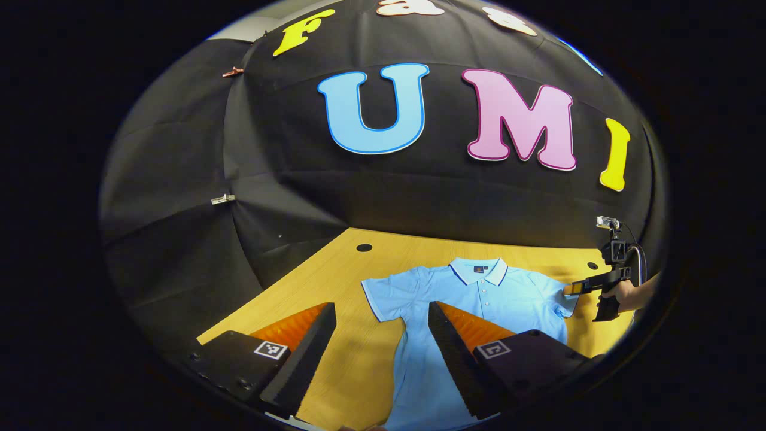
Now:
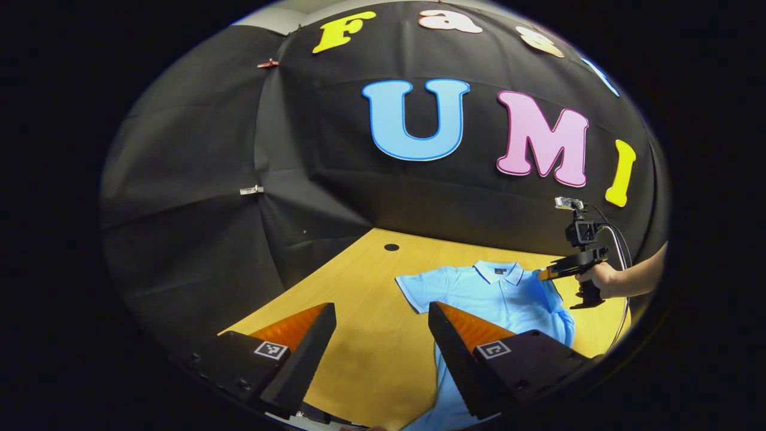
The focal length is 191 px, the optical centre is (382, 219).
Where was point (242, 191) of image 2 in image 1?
[213, 201]
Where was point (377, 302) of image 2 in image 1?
[339, 309]
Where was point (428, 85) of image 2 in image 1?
[383, 72]
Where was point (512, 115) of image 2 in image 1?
[481, 94]
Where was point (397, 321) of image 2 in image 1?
[357, 329]
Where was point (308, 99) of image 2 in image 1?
[270, 102]
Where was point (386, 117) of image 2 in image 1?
[342, 110]
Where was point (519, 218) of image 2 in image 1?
[502, 208]
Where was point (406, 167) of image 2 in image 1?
[368, 162]
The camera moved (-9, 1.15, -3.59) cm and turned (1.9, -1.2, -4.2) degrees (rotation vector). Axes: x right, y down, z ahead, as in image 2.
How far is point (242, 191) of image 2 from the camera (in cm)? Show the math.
Match in image 1: (213, 201)
Lens distortion: too large to triangulate
Depth ≈ 55.1 cm
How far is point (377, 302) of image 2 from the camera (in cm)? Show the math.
Match in image 1: (339, 309)
Lens distortion: too large to triangulate
Depth ≈ 39.2 cm
